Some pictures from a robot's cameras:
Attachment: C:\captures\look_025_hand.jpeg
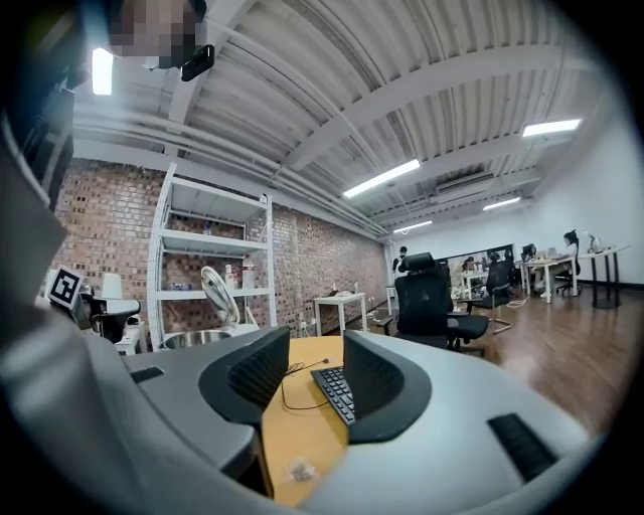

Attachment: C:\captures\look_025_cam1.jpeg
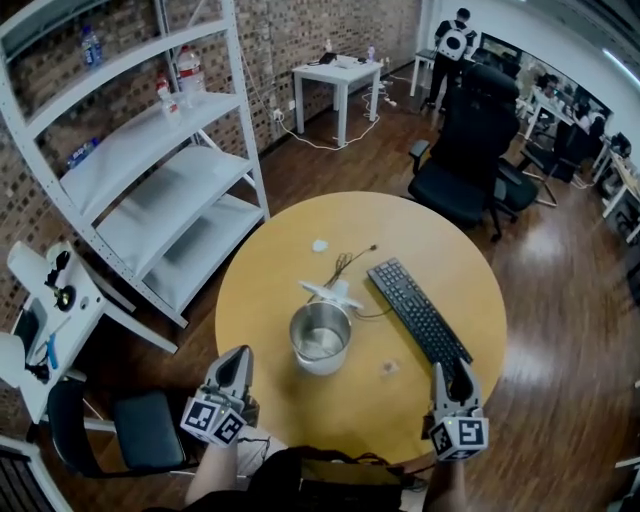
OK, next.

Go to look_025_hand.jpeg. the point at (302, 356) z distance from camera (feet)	1.8
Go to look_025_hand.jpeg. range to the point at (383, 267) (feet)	17.3
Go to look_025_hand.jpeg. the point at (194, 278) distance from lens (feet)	4.3
